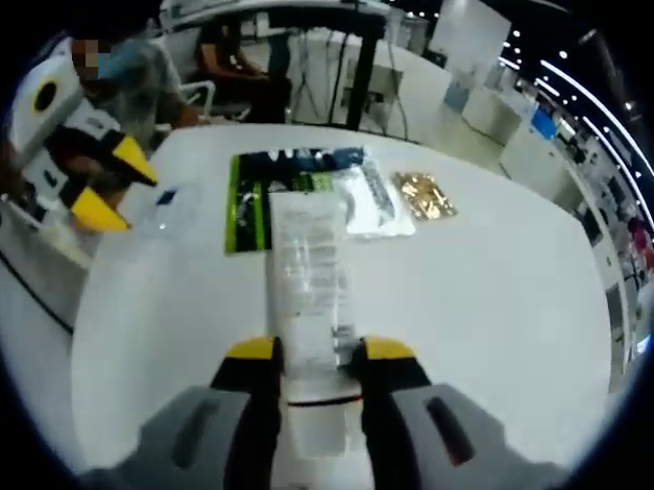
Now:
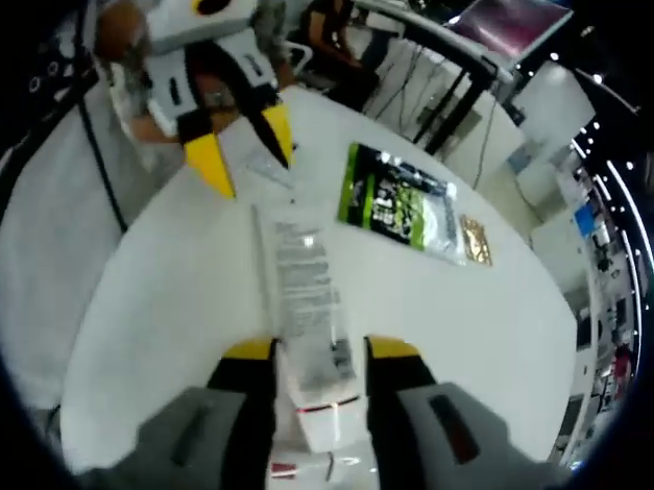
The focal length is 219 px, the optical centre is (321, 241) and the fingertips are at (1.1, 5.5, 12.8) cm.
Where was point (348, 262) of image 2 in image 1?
[247, 290]
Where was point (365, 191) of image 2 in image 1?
[253, 204]
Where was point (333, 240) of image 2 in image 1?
[228, 272]
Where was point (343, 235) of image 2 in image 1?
[236, 263]
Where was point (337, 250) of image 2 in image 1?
[234, 284]
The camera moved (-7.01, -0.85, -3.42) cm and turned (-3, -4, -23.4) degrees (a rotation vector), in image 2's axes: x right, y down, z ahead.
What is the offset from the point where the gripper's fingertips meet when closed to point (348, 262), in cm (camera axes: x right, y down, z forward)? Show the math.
In image 1: (247, 290)
Lens distortion: small
With the camera's turn undone = (247, 290) rotated by (3, 4, 23.4) degrees = (253, 248)
Parallax in x = 253 - 348 = -95 px
Pixels from centre = 253 - 321 = -68 px
Depth = (focal length * move right - pixels from centre * move ahead) / parallax = (219 * (-7.01) - (-68) * (-3.42)) / (-95) = (-1535.19 - 232.56) / (-95) = -1767.75 / (-95) = 18.6 cm
Right of the camera = (x - centre x) * depth / focal length = (348 - 321) * 18.6 / 219 = 2.3 cm
Down from the camera = (y - centre y) * depth / focal length = (262 - 241) * 18.6 / 219 = 1.8 cm
From the fingertips = (right, down, depth) - fingertips = (2.3, 1.8, 18.6) - (1.1, 5.5, 12.8) = (1.2, -3.7, 5.8) cm
Would the fingertips close on that exact spot? no
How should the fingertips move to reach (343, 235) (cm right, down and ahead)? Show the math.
In image 1: (236, 263)
Lens distortion: small
With the camera's turn undone = (236, 263) rotated by (3, 4, 23.4) degrees = (253, 220)
Parallax in x = 253 - 343 = -90 px
Pixels from centre = 253 - 321 = -68 px
Depth = (focal length * move right - pixels from centre * move ahead) / parallax = (219 * (-7.01) - (-68) * (-3.42)) / (-90) = (-1535.19 - 232.56) / (-90) = -1767.75 / (-90) = 19.6 cm
Right of the camera = (x - centre x) * depth / focal length = (343 - 321) * 19.6 / 219 = 2.0 cm
Down from the camera = (y - centre y) * depth / focal length = (235 - 241) * 19.6 / 219 = -0.5 cm
From the fingertips = (right, down, depth) - fingertips = (2.0, -0.5, 19.6) - (1.1, 5.5, 12.8) = (0.9, -6.0, 6.8) cm
Would the fingertips close on that exact spot? no
